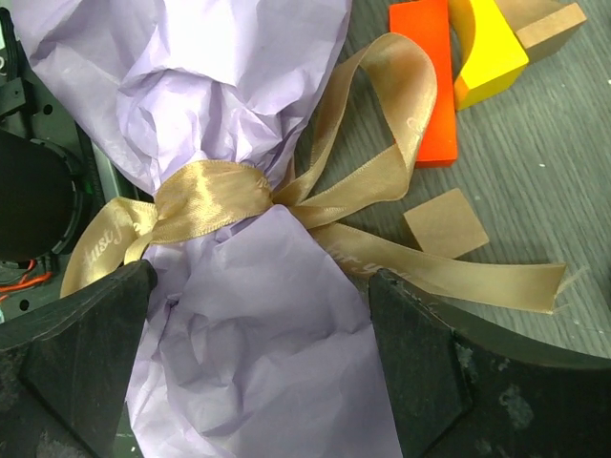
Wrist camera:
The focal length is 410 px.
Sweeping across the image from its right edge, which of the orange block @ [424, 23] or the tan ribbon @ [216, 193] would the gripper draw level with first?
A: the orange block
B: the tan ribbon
A

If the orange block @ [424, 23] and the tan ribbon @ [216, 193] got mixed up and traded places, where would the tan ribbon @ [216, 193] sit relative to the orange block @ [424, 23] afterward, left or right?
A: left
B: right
B

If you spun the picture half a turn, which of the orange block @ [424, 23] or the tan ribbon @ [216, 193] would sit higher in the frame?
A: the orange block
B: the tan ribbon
B

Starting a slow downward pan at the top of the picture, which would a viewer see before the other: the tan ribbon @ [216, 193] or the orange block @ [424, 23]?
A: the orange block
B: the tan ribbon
A

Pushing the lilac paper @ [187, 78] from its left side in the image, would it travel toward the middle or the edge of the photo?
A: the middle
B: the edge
A

